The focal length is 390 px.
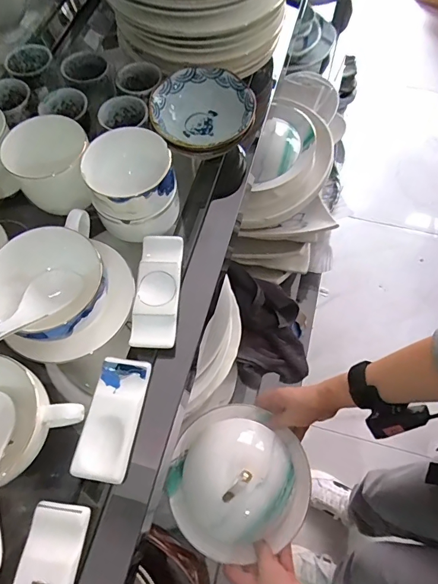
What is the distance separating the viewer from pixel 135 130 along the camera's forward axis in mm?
333

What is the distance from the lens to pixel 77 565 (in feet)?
0.827

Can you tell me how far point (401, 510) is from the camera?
0.660 meters

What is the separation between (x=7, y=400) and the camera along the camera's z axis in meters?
0.290

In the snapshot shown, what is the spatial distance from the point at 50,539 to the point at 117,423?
0.265ft

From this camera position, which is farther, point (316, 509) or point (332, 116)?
point (316, 509)

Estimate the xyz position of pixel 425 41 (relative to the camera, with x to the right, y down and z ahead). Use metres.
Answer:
(0.943, -1.147, 1.784)

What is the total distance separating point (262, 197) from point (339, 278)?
0.870 m

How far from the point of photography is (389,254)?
55.03 inches

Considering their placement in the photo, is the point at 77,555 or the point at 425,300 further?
the point at 425,300

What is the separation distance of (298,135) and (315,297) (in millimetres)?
778

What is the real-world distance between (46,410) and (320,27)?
1.053m

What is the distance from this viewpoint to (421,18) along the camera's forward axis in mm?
1867

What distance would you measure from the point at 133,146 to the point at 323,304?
3.622 feet

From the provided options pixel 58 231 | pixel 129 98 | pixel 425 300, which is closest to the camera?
pixel 58 231

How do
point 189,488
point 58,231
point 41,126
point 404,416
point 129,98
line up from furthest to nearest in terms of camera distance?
point 189,488 > point 404,416 > point 129,98 > point 41,126 > point 58,231

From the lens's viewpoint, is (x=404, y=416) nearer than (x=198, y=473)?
Yes

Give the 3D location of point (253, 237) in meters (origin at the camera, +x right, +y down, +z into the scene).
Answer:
(0.055, -0.085, 0.613)

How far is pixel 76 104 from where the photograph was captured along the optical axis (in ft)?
1.332

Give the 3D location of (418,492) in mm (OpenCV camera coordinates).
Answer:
(310, 311, 605)

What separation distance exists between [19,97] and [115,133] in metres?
0.162

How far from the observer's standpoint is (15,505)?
0.342 metres

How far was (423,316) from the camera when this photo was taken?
1363mm
